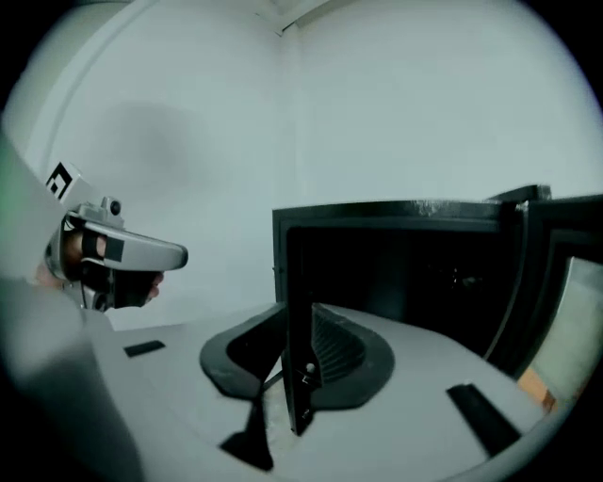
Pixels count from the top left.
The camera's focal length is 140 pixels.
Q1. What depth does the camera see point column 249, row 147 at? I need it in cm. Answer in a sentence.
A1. Looking through the camera, point column 249, row 147 is about 54.2 cm away.

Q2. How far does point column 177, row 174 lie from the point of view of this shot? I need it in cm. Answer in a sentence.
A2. The distance from the camera to point column 177, row 174 is 35.0 cm.

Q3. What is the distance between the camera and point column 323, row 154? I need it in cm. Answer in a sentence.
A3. In camera coordinates, point column 323, row 154 has a depth of 57.8 cm.

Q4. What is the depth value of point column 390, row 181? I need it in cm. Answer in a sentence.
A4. From the look of it, point column 390, row 181 is 43.5 cm from the camera.

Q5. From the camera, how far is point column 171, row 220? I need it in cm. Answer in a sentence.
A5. The image puts point column 171, row 220 at a depth of 34.9 cm.

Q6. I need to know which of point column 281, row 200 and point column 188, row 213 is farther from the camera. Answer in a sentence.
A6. Comparing point column 188, row 213 and point column 281, row 200, the more distant object is point column 281, row 200.

